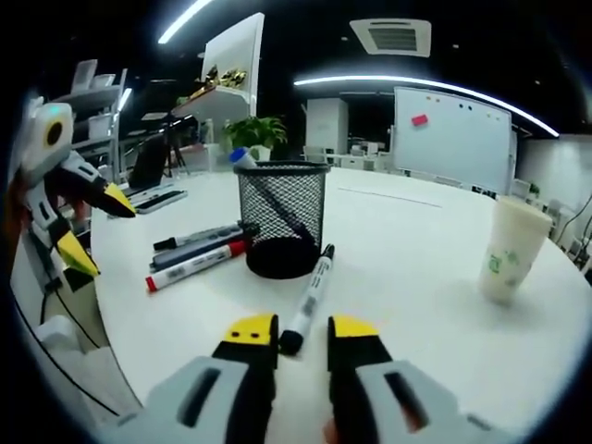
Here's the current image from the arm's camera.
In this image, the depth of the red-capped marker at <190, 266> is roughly 16.1 cm.
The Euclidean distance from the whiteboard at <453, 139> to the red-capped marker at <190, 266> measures 140.8 cm.
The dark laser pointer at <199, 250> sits 19.4 cm from the camera.
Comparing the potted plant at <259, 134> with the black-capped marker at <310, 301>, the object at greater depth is the potted plant.
